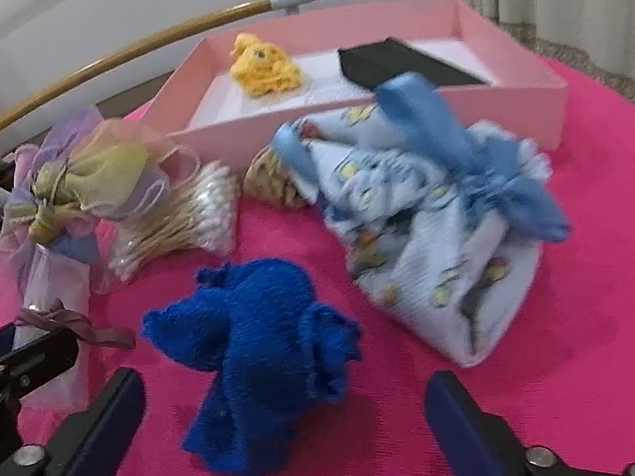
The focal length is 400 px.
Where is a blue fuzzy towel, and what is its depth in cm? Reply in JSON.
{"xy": [260, 343], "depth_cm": 11.5}
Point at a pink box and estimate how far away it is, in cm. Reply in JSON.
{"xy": [499, 103], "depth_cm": 18.5}
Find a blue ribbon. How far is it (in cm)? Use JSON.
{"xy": [524, 205], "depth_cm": 11.5}
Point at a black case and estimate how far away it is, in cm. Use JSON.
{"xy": [409, 64], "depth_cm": 25.6}
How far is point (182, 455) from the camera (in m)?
0.145
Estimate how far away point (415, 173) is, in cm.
12.5
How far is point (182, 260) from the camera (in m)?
0.215
